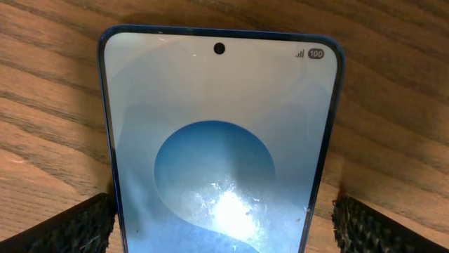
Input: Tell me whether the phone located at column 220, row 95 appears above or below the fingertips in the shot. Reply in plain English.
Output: In the shot, the phone located at column 220, row 95 is above the fingertips.
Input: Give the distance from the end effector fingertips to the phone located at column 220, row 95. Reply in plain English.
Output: The gap from the gripper tips to the phone located at column 220, row 95 is around 49 millimetres.
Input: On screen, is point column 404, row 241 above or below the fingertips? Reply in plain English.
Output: In the camera image, point column 404, row 241 is below the fingertips.
